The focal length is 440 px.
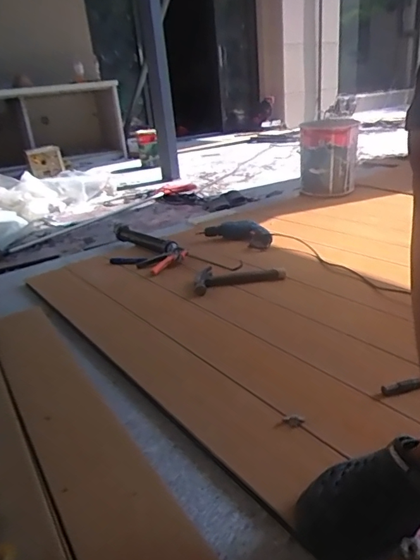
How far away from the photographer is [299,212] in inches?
73.05

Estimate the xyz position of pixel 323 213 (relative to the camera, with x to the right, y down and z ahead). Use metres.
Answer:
(0.463, -0.272, 1.793)

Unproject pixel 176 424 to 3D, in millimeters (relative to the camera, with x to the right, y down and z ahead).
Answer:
(-63, 274, 835)

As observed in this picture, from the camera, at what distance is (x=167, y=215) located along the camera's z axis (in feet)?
7.358

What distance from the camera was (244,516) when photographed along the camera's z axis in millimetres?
639

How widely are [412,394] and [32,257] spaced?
1539 mm

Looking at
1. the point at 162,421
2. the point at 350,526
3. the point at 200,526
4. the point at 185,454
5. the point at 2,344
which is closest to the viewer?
the point at 350,526

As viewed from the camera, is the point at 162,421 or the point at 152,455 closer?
the point at 152,455

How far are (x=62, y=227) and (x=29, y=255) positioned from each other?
0.305 meters

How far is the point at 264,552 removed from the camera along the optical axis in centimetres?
59.1

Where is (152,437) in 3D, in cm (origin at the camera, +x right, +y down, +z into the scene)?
(-10.4, 28.7, 80.1)

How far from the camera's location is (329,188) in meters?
2.037

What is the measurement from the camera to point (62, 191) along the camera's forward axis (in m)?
2.617

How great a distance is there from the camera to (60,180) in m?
2.674

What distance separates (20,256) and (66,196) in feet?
2.790

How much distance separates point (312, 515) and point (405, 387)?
1.141 ft

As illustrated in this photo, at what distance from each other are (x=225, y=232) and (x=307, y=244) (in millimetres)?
313

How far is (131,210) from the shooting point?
2.325 m

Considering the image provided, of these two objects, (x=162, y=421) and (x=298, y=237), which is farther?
(x=298, y=237)

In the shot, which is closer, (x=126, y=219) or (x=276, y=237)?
(x=276, y=237)

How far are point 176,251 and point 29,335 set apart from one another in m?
0.558

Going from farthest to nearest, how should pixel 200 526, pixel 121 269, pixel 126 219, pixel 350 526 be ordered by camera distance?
pixel 126 219 > pixel 121 269 > pixel 200 526 > pixel 350 526

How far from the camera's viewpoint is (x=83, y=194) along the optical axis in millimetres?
2626
